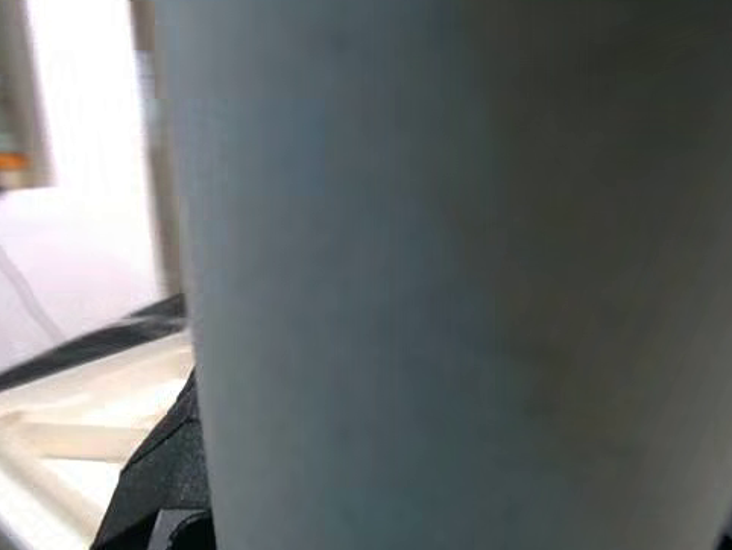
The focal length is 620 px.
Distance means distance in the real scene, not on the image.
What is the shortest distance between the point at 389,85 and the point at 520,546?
40mm

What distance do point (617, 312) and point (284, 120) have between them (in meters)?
0.028

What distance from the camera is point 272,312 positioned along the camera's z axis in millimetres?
51

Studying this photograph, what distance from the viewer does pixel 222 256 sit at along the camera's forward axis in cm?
5.3

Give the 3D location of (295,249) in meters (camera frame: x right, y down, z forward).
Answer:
(-0.006, -0.002, 0.048)

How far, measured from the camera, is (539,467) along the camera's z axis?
0.167ft

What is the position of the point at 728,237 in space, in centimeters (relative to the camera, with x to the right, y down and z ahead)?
(2.6, -0.3, 4.6)

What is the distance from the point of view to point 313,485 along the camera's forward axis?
55 mm

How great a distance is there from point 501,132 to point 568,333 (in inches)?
0.63

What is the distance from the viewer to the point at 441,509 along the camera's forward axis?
0.053 metres

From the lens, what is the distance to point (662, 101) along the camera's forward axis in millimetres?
41

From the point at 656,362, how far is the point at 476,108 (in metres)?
0.025

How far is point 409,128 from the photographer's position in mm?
42

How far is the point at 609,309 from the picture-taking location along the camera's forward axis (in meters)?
0.046

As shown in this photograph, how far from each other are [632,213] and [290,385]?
0.097 feet

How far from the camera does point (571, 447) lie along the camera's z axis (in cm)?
5.0

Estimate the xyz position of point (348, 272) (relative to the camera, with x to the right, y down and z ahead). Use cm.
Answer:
(-0.1, 0.0, 4.7)
